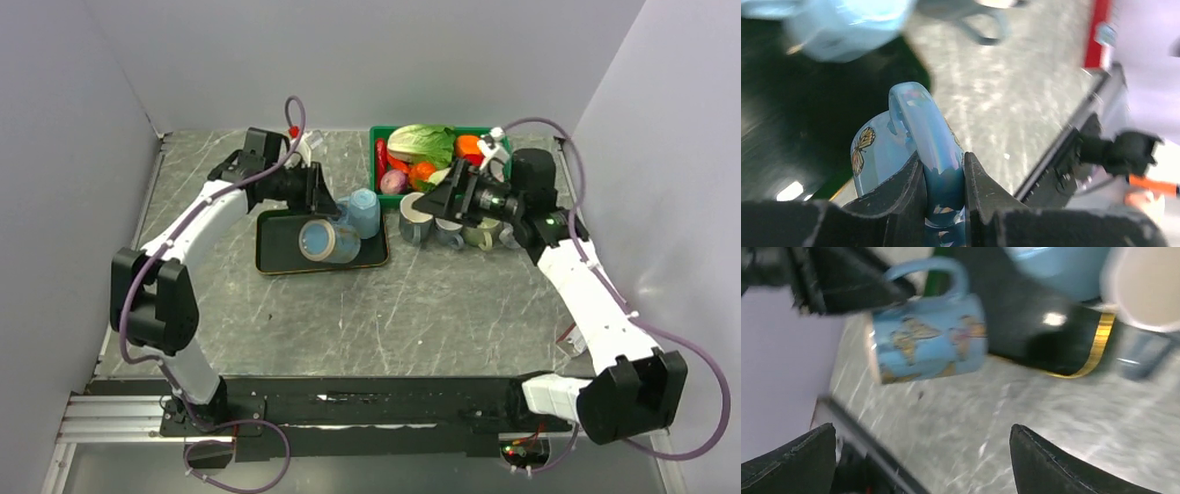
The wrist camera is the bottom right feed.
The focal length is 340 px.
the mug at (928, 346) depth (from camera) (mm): 326
